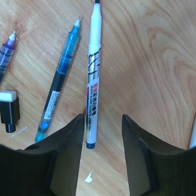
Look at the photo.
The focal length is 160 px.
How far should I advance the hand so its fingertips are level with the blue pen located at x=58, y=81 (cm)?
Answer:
1.6 cm
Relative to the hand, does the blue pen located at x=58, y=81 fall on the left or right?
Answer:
left
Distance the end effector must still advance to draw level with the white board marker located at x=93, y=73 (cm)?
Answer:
2.0 cm
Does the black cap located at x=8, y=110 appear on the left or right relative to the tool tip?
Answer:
left
